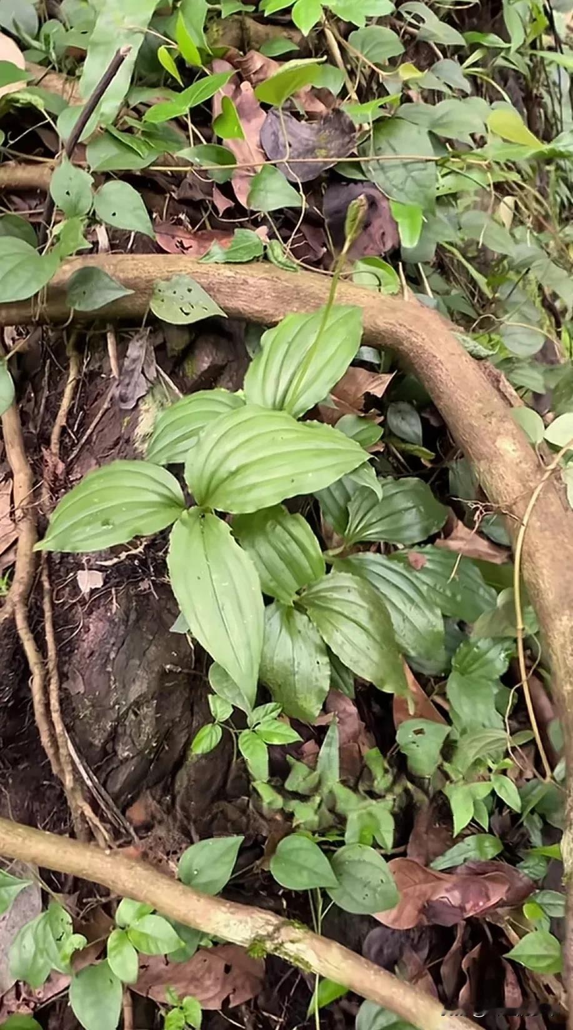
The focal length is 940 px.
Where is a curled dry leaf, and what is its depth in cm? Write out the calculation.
Location: (452, 893)
Edges: (376, 915), (533, 883)
Size in the image = √((533 − 376)² + (915 − 883)²) = 160 px
Actual size ≈ 10.0 cm
Distance from the camera = focal length × actual size / size in the image = 940 × 10.0 / 160 = 58.8 cm
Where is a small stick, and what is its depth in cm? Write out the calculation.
Location: (79, 129)
Edges: (40, 246), (123, 46)
Size in the image = √((123 − 40)² + (246 − 46)²) = 217 px
Actual size ≈ 14.0 cm
Distance from the camera = focal length × actual size / size in the image = 940 × 14.0 / 217 = 60.6 cm
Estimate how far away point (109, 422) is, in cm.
64.9
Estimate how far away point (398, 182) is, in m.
0.704
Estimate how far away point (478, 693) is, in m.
0.629
